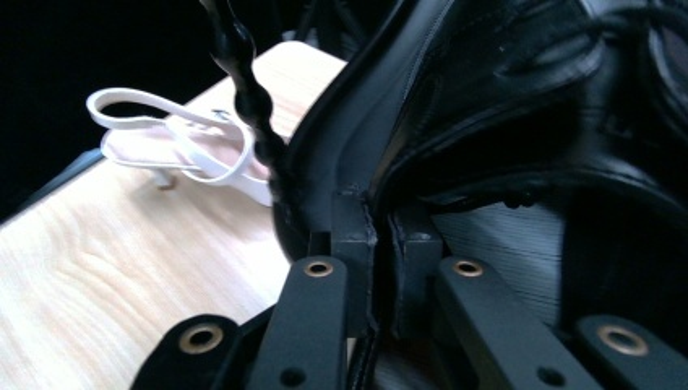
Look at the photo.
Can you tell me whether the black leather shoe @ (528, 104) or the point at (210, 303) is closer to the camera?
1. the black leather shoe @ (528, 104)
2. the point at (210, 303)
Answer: 1. the black leather shoe @ (528, 104)
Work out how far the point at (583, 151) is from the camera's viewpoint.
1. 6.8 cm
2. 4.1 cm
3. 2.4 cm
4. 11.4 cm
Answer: 1. 6.8 cm
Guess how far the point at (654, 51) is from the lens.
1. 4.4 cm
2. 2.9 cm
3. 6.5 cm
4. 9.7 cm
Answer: 3. 6.5 cm
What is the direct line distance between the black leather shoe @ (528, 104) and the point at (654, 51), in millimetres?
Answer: 22 mm
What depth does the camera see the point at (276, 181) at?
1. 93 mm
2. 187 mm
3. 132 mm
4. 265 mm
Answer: 2. 187 mm
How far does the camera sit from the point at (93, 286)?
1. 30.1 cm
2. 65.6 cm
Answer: 1. 30.1 cm
